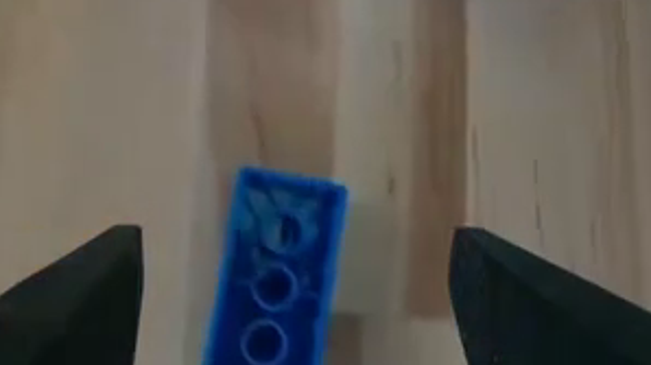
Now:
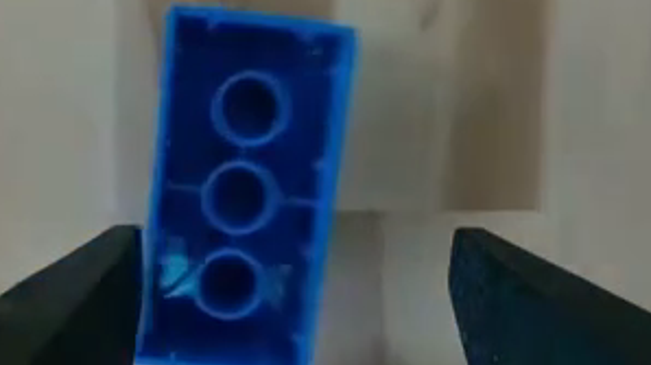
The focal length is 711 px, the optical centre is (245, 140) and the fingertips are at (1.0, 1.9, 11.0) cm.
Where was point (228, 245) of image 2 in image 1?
[266, 317]
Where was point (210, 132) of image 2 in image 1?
[259, 245]
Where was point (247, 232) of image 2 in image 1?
[278, 310]
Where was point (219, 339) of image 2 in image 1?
out of view
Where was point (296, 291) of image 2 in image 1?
[307, 351]
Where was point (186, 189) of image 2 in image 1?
[242, 282]
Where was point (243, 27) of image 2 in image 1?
[282, 181]
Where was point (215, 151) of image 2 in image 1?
[261, 258]
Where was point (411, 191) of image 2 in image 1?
[381, 300]
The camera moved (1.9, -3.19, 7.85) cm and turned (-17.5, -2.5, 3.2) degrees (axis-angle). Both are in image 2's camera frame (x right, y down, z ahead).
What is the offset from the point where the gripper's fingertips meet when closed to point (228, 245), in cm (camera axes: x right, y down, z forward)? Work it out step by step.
In image 1: (266, 317)
Lens distortion: small
With the camera's turn undone = (266, 317) rotated by (17.5, 2.5, -3.2) degrees = (300, 94)
Parallax in y = 94 - 245 = -151 px
Pixels from centre = 94 - 140 = -46 px
Depth = (focal length · move down - pixels from centre · move ahead) / parallax = (711 · (-3.19) - (-46) · 7.85) / (-151) = (-2268.09 - (-361.1)) / (-151) = -1906.99 / (-151) = 12.6 cm
Right of the camera = (x - centre x) · depth / focal length = (228 - 245) · 12.6 / 711 = -0.3 cm
Down from the camera = (y - centre y) · depth / focal length = (245 - 140) · 12.6 / 711 = 1.9 cm
Offset = (right, down, depth) - fingertips = (-0.3, 1.9, 12.6) - (1.0, 1.9, 11.0) = (-1.3, 0.0, 1.6) cm
Would closing now pinch that exact spot? no
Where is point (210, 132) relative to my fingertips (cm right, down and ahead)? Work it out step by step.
In image 1: (259, 245)
Lens distortion: small
With the camera's turn undone = (259, 245) rotated by (17.5, 2.5, -3.2) degrees = (290, 24)
Parallax in y = 24 - 132 = -108 px
Pixels from centre = 24 - 140 = -116 px
Depth = (focal length · move down - pixels from centre · move ahead) / parallax = (711 · (-3.19) - (-116) · 7.85) / (-108) = (-2268.09 - (-910.6)) / (-108) = -1357.49 / (-108) = 12.6 cm
Right of the camera = (x - centre x) · depth / focal length = (210 - 245) · 12.6 / 711 = -0.6 cm
Down from the camera = (y - centre y) · depth / focal length = (132 - 140) · 12.6 / 711 = -0.1 cm
Offset = (right, down, depth) - fingertips = (-0.6, -0.1, 12.6) - (1.0, 1.9, 11.0) = (-1.6, -2.0, 1.6) cm
Would closing now pinch that exact spot? no
